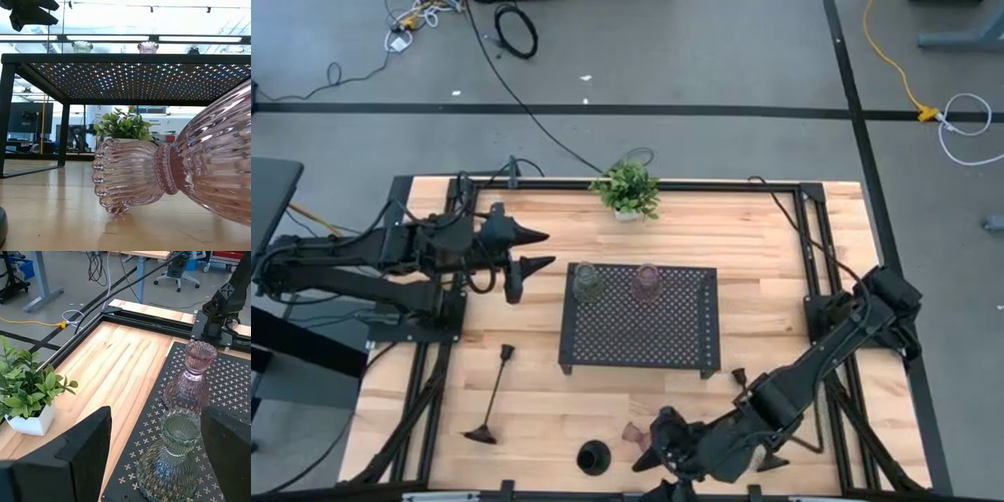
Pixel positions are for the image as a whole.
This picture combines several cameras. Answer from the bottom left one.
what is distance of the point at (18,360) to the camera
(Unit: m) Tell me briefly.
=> Close to 0.405 m.
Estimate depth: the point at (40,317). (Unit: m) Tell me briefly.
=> 2.727 m.
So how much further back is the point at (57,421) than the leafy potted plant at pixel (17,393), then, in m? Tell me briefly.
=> 0.118 m, approximately.
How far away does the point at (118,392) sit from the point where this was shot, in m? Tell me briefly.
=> 0.539 m from the camera.
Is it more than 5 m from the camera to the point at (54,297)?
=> No.
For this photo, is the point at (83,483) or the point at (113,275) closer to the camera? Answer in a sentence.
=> The point at (83,483) is nearer.
